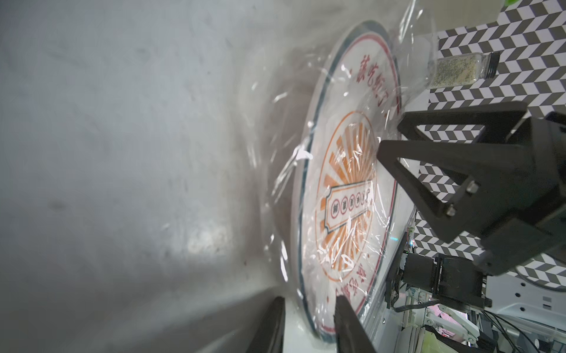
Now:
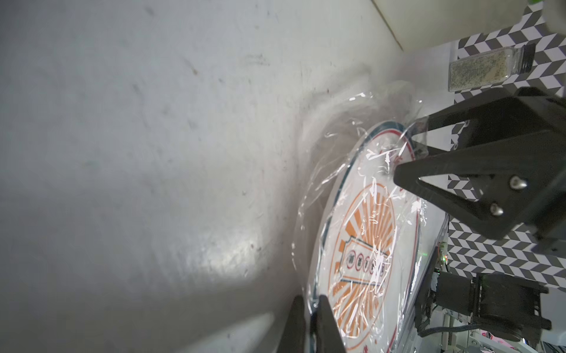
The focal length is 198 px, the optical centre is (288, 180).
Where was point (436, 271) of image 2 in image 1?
[404, 252]
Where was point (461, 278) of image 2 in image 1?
[426, 258]
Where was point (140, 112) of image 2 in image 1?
[187, 17]
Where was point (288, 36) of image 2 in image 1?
out of view
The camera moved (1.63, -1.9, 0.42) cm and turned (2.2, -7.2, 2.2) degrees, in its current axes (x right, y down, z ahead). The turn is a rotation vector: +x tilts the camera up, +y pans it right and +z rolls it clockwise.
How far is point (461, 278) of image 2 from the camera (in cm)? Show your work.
Match in image 1: (426, 258)
Lens distortion: small, but non-square pixels can throw off triangulation
Depth ≈ 34.1 cm
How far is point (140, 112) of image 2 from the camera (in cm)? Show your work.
Match in image 1: (187, 17)
Lens distortion: small, but non-square pixels can throw off triangulation
Depth ≈ 4.8 cm
